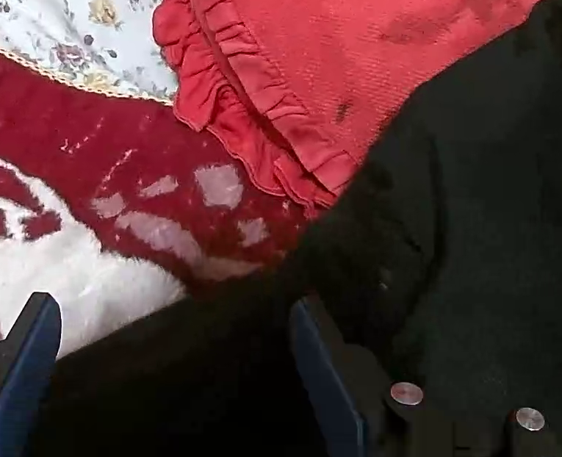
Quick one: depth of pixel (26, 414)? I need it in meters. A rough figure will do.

0.08 meters

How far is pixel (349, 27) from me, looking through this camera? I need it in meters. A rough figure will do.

0.21 meters

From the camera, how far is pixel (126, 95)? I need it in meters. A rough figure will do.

0.30 meters

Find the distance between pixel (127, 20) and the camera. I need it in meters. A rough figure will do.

0.31 meters

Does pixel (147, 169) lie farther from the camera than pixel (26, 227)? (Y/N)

Y

